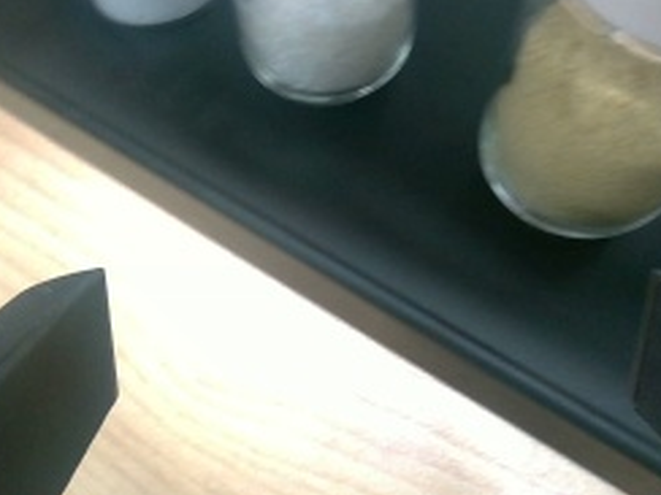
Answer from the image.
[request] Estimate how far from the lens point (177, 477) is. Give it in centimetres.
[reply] about 19.0 cm
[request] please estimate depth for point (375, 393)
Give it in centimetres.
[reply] about 20.0 cm
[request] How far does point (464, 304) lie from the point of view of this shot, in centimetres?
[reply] about 19.3 cm
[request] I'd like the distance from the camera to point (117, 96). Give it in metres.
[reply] about 0.236 m
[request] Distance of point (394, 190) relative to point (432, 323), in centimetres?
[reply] about 5.1 cm
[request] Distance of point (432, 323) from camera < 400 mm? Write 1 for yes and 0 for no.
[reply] 1
